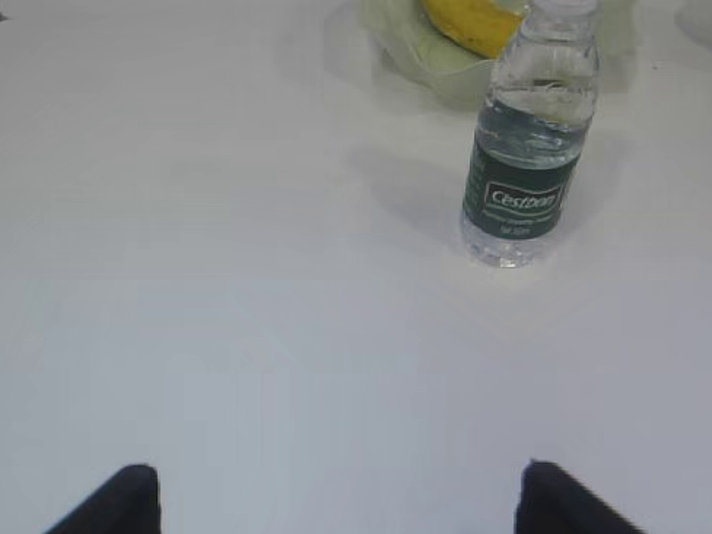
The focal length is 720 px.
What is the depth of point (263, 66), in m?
0.589
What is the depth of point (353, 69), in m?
0.583
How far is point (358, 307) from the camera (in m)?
0.429
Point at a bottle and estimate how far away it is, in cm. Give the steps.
Position in the image: (536, 115)
Opposite edges: (480, 113), (583, 144)
Apparent size = √((583 - 480)² + (144 - 113)²) = 108 px
Physical size ≈ 5.7 cm
Depth = focal length × physical size / apparent size = 720 × 5.7 / 108 = 38.0 cm
